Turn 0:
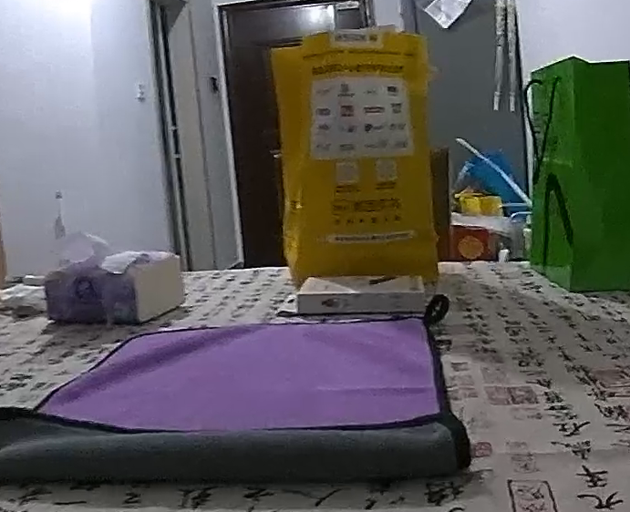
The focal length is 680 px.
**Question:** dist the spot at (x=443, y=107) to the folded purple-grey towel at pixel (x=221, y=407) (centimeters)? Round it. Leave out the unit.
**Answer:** 312

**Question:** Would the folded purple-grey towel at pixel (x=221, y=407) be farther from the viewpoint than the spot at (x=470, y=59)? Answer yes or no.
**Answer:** no

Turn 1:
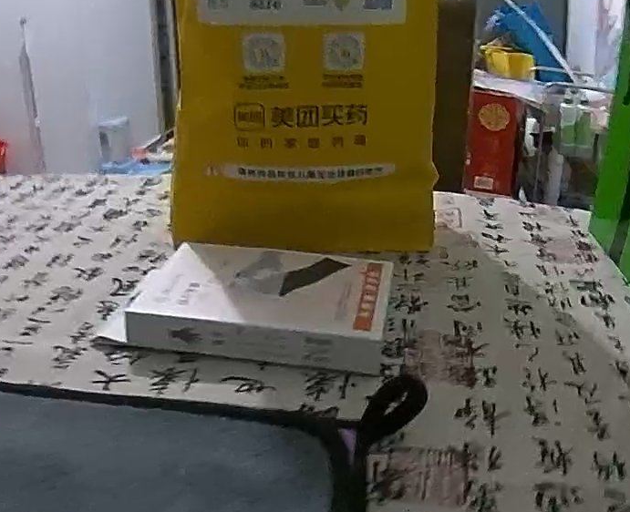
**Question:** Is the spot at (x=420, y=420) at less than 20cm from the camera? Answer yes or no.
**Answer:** no

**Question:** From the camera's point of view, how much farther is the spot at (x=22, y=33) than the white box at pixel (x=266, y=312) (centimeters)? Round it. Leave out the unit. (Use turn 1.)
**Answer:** 229

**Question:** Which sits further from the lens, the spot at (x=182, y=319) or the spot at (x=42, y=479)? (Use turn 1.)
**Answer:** spot at (x=182, y=319)

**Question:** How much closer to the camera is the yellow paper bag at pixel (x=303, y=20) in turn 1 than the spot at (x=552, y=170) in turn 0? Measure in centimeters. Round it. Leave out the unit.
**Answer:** 44

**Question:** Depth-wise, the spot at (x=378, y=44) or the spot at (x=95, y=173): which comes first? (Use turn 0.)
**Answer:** spot at (x=378, y=44)

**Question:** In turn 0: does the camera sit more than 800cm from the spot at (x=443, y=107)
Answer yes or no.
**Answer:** no

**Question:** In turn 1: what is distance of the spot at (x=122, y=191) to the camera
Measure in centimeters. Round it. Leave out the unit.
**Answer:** 61

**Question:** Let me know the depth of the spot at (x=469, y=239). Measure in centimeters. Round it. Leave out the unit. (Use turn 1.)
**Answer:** 50

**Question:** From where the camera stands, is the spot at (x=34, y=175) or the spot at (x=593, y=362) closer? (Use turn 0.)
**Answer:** spot at (x=593, y=362)

